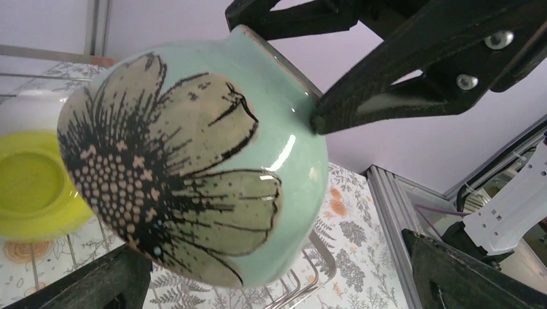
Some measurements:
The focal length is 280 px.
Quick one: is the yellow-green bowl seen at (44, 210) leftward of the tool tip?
yep

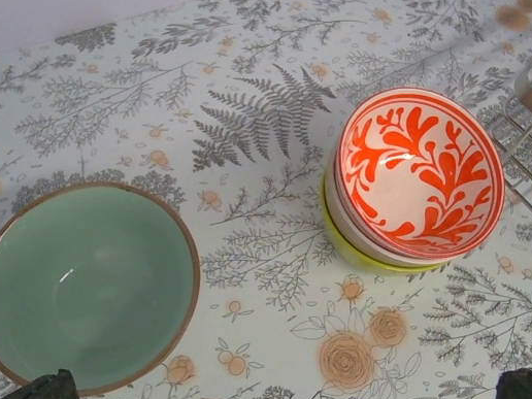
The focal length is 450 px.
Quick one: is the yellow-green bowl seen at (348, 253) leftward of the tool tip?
nope

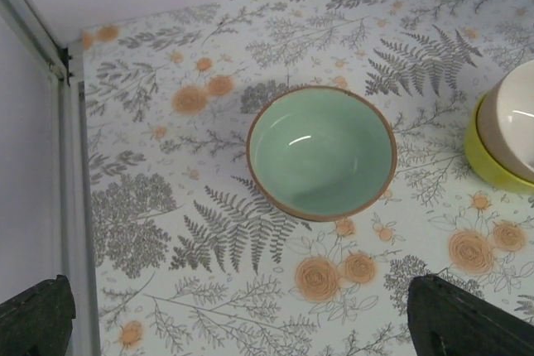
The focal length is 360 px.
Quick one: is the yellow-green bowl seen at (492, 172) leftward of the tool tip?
nope

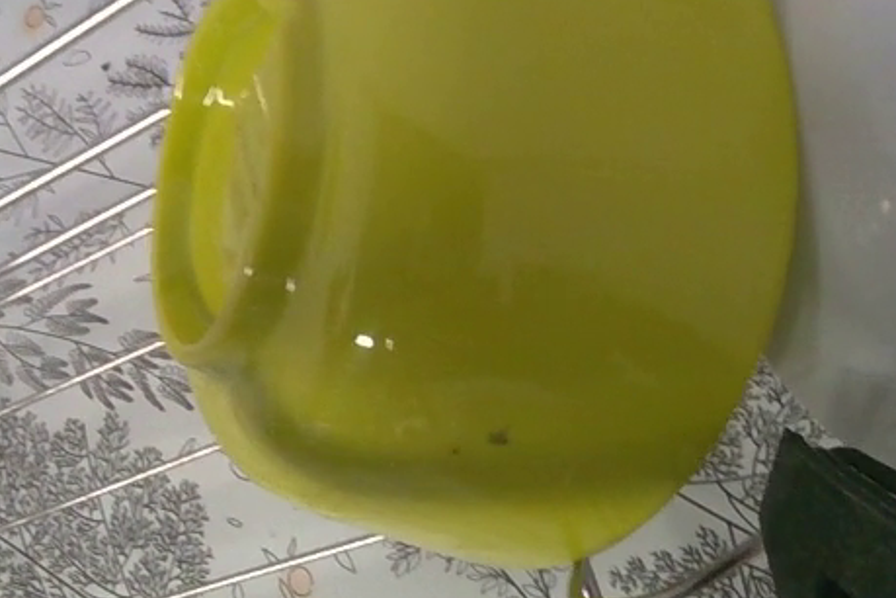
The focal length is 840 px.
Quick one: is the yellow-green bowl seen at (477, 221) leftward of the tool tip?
nope

